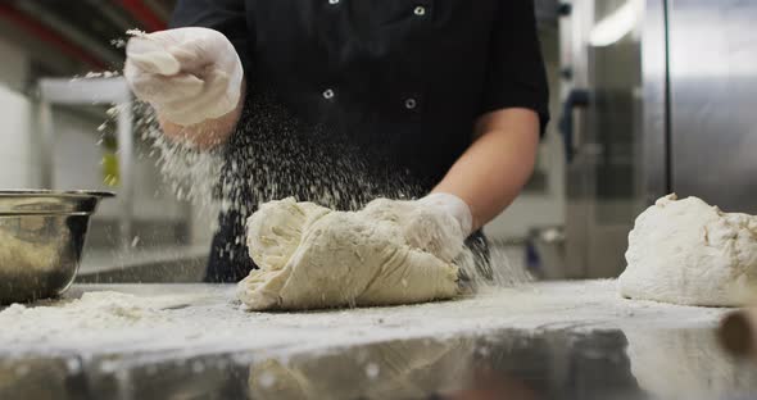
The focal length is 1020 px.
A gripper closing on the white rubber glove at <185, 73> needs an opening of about 101 mm.
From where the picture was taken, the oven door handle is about 1981 mm away.
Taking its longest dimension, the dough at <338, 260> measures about 198 mm.
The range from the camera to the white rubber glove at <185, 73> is 1049 mm.
